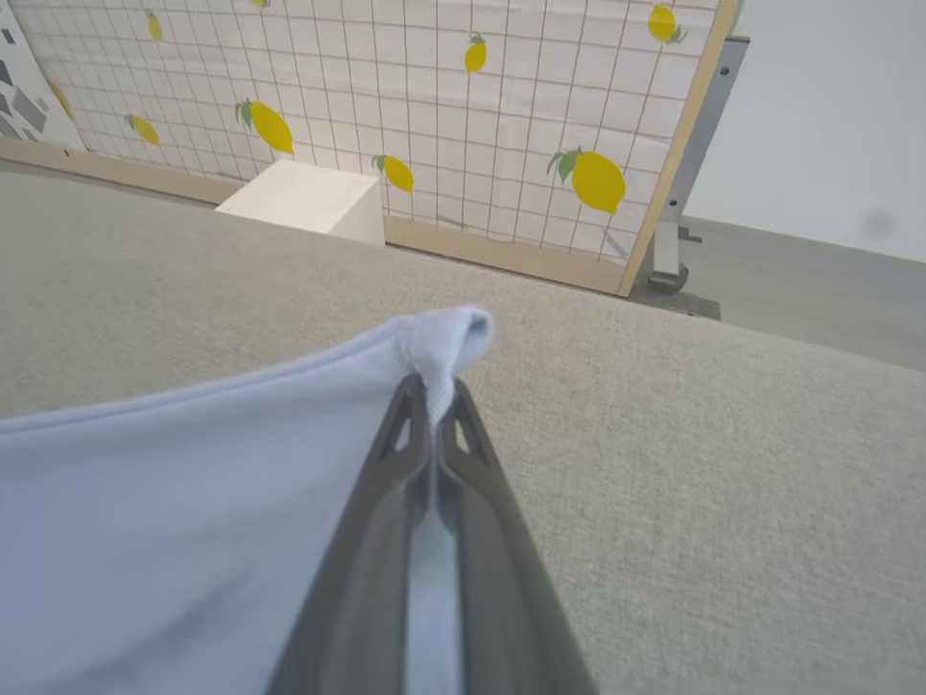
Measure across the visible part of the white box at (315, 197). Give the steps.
True size ≈ 24.7 cm
Edge pixels: (247, 183), (381, 212)
Size in pixels = √((381 - 247)² + (212 - 183)²) = 137 px
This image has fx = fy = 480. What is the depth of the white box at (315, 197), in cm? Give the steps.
Distance from the camera = focal length × true size / size in pixels = 480 × 24.7 / 137 = 86.5 cm
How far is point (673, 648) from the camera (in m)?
0.167
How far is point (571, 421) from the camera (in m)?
0.236
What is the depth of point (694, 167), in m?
0.781
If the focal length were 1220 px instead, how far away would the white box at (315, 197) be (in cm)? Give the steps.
Distance from the camera = focal length × true size / size in pixels = 1220 × 24.7 / 137 = 220.0 cm
